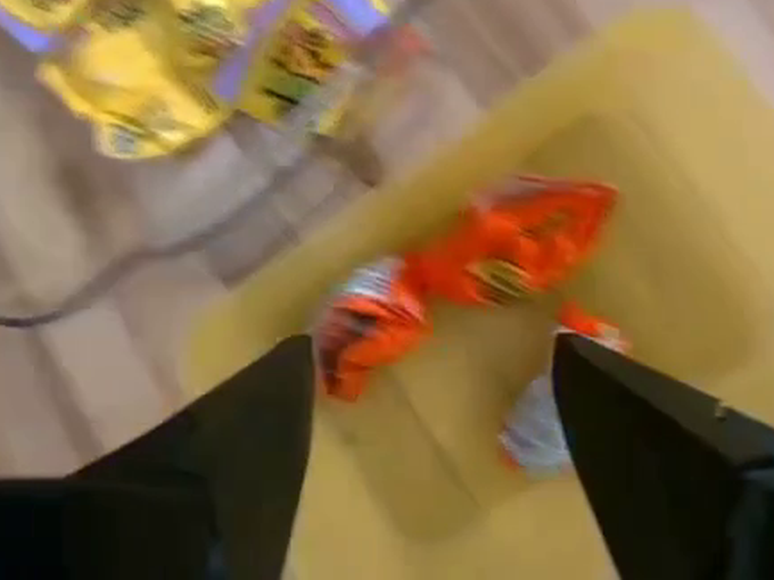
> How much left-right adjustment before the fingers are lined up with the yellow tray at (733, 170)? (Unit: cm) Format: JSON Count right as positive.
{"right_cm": 11.9}
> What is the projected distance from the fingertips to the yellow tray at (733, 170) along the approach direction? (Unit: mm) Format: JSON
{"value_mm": 117}
